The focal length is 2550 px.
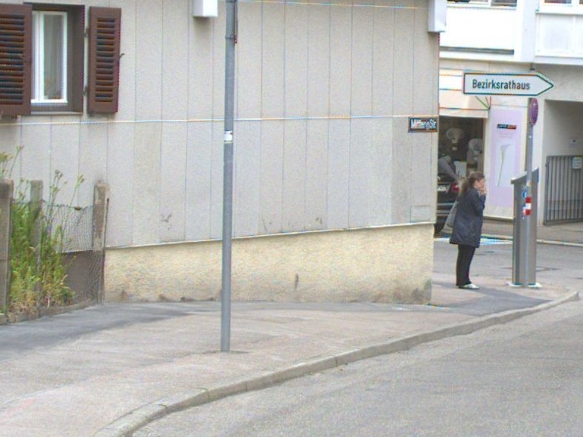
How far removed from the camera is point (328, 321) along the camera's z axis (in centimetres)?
2581

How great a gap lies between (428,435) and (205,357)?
190 inches

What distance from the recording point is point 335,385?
2005 cm

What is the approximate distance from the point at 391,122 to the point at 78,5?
554 cm

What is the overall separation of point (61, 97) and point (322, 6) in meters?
4.19

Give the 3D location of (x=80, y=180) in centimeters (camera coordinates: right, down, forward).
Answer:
(-205, -36, 2487)

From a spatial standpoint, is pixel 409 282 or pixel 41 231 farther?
pixel 409 282

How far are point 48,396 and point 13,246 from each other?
5.35m

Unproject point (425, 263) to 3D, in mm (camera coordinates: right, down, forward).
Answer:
(1577, 520, 29916)

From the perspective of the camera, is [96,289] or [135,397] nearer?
[135,397]

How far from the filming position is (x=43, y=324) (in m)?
22.7

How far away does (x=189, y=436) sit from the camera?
15.9 meters

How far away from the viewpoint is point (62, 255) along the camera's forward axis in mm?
23298

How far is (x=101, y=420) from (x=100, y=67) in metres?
9.80

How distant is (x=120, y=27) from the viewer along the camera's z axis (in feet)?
83.1

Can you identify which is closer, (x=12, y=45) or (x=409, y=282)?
(x=12, y=45)

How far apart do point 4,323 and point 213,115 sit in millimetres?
5762

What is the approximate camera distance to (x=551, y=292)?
3657 cm

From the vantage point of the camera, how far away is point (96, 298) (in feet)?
80.9

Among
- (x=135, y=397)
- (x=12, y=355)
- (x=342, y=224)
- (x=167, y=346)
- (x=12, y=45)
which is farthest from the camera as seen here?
(x=342, y=224)

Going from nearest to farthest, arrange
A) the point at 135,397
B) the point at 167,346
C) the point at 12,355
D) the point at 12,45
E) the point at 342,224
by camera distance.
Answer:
the point at 135,397
the point at 12,355
the point at 167,346
the point at 12,45
the point at 342,224

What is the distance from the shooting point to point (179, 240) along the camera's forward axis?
2626 cm

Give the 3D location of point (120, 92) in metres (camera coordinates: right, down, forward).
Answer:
(-1.70, -1.23, 25.30)
